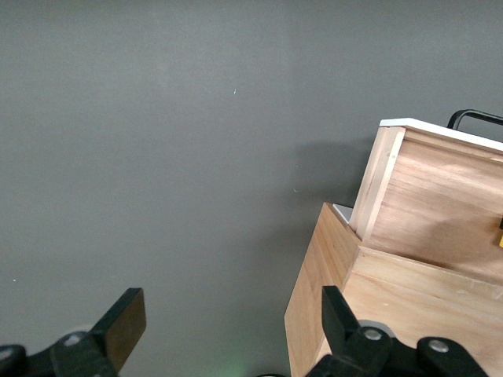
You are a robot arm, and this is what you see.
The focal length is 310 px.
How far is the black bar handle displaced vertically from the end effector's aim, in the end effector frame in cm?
up by 14.1

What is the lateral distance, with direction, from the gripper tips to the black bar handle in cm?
right by 29.3

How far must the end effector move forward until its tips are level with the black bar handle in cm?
23.5

